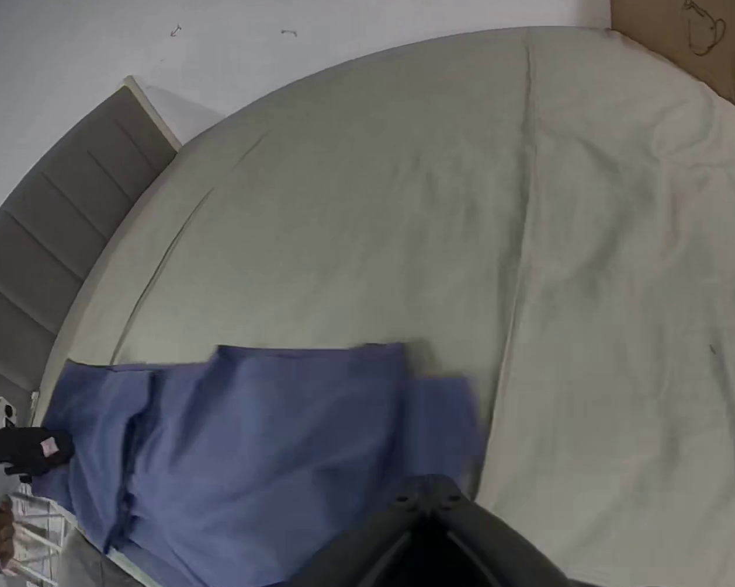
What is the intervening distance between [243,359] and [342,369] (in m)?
0.094

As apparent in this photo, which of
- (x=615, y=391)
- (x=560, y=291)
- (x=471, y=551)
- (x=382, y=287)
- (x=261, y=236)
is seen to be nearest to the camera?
(x=471, y=551)

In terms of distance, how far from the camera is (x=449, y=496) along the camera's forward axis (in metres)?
0.079

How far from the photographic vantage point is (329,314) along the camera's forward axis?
0.809 ft

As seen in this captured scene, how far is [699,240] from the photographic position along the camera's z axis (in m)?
0.162

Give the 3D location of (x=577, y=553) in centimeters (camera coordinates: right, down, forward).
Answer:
(9.4, 11.9, 9.8)

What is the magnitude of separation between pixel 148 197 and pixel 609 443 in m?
1.074

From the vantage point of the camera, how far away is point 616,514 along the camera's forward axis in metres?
0.101

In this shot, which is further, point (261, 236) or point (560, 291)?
point (261, 236)

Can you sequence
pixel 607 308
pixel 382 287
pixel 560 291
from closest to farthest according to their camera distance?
pixel 607 308 < pixel 560 291 < pixel 382 287

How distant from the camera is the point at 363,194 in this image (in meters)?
0.327

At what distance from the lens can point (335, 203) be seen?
0.335m

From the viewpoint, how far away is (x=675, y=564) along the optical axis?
2.74 inches

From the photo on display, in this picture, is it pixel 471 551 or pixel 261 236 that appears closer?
pixel 471 551

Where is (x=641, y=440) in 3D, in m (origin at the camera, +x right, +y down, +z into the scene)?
(0.137, 0.071, 0.115)

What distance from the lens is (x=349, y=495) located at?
150mm

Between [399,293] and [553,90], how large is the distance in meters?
0.383

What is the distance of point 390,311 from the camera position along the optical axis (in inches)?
8.90

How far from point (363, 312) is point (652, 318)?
0.634 feet

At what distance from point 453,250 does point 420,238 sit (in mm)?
31

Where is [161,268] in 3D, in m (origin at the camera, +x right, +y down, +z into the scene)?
(-0.305, -0.046, 0.439)

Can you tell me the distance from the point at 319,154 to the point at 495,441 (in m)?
0.409

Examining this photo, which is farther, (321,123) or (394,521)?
(321,123)
